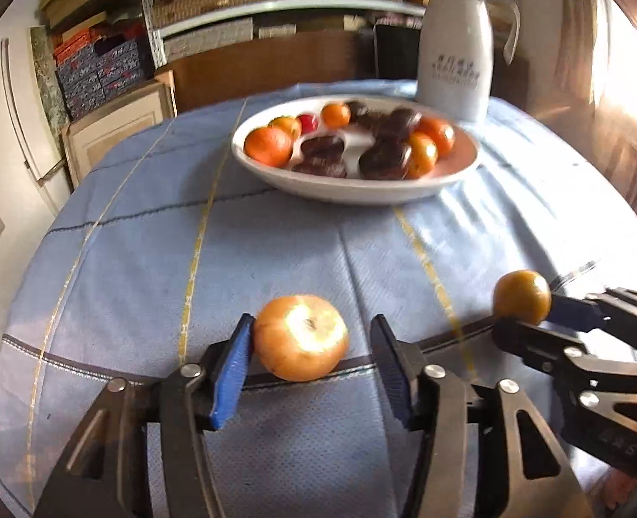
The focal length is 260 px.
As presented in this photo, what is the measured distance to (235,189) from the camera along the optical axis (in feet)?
0.773

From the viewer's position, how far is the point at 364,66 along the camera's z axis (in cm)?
92.0

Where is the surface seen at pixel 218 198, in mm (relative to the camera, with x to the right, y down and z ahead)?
(-93, -56, 229)

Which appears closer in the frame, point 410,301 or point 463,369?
point 463,369

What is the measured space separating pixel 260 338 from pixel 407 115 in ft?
0.683

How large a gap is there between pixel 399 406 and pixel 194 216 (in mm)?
214

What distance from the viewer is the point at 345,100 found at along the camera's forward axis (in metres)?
0.328

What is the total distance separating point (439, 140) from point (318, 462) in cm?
26.9

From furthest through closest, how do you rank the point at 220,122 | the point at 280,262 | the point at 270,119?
1. the point at 220,122
2. the point at 270,119
3. the point at 280,262

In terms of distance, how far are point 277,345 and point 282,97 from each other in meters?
0.505

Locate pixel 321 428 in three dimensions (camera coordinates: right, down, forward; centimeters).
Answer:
(0.2, 7.9, 10.5)

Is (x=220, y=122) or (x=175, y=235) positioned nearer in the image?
(x=175, y=235)

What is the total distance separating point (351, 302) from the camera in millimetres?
151

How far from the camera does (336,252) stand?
176 millimetres

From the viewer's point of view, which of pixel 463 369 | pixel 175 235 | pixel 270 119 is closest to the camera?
pixel 463 369

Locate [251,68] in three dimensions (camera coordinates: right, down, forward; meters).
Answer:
(-0.272, -0.786, 0.854)

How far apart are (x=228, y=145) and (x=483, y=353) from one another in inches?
13.88

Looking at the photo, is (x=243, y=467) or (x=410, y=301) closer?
(x=243, y=467)

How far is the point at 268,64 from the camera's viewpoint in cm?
85.8

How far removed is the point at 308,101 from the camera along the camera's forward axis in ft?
1.049

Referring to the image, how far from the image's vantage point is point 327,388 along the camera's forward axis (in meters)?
0.118

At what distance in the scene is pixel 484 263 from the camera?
16.2 centimetres

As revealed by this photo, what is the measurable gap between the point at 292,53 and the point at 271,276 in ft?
3.602
